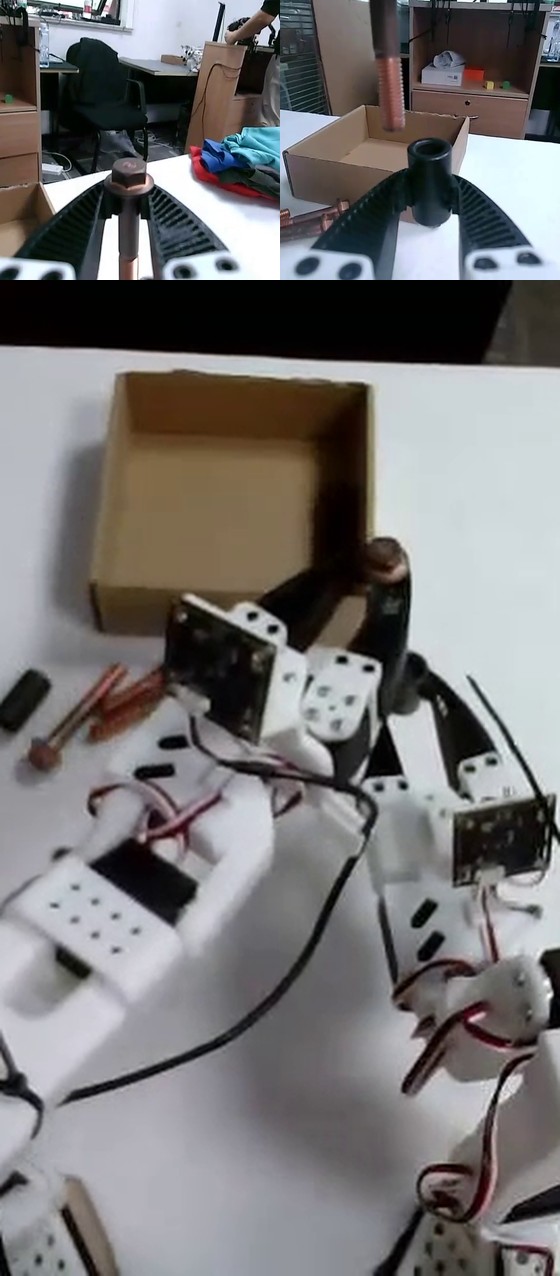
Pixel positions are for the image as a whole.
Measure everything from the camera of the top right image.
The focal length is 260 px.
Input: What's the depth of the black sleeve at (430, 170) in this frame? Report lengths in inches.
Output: That's 4.6 in.
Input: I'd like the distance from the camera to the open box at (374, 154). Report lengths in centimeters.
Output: Looks like 35.8 cm.
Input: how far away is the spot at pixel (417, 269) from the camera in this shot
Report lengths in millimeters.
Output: The spot at pixel (417, 269) sits about 198 mm away.
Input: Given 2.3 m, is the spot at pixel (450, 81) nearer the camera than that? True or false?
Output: true
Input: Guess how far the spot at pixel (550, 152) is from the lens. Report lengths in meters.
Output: Estimated at 0.379 m.
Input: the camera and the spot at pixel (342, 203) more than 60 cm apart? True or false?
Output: false
